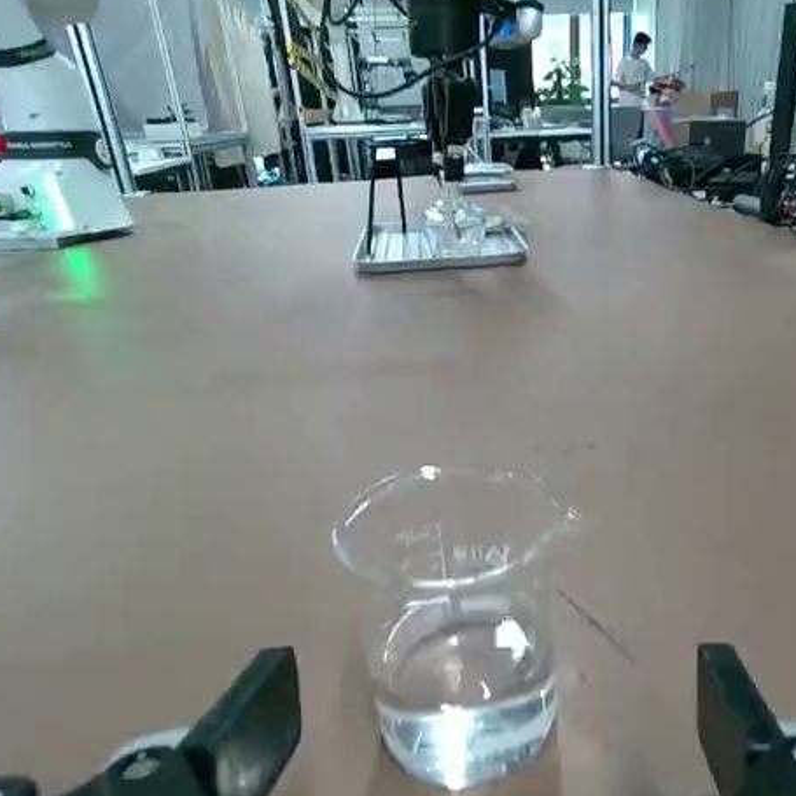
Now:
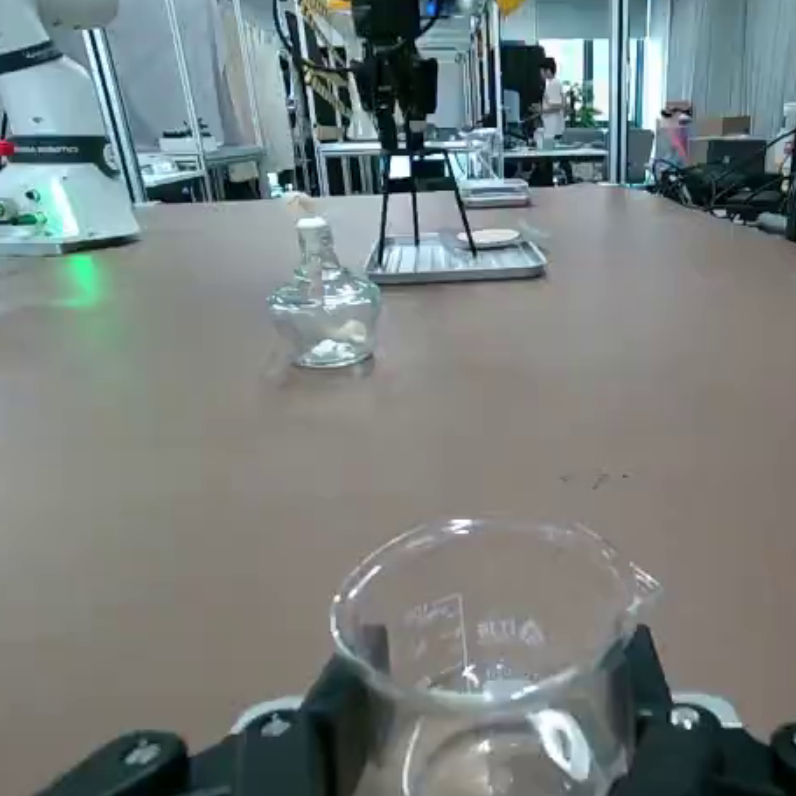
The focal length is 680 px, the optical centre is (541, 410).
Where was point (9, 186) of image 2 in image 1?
[5, 182]
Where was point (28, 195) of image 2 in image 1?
[24, 190]
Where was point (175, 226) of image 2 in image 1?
[167, 218]
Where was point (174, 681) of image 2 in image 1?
[202, 621]
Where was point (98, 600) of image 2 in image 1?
[132, 560]
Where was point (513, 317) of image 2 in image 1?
[495, 303]
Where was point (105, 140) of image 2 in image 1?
[98, 135]
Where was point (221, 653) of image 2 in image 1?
[240, 599]
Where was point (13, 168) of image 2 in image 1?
[7, 164]
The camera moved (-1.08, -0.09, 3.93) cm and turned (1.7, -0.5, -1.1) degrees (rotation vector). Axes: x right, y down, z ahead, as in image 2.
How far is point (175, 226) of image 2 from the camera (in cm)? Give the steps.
In image 1: (167, 218)
Lens distortion: small
Without the rotation = (167, 218) rotated by (-1.7, 0.5, 1.1) degrees = (181, 233)
Parallax in y = 233 - 226 = 7 px, too small to triangulate
Estimated depth ~ 118.0 cm
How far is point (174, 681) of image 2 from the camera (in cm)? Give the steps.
In image 1: (202, 621)
Lens distortion: small
Without the rotation = (202, 621) rotated by (-1.7, 0.5, 1.1) degrees = (202, 636)
Parallax in y = 636 - 681 = -45 px
Pixels from centre = 636 - 410 = 226 px
Depth = (focal length * move down - pixels from centre * move ahead) / parallax = (680 * (-0.09) - 226 * 3.93) / (-45) = (-61.2 - 888.18) / (-45) = -949.38 / (-45) = 21.1 cm
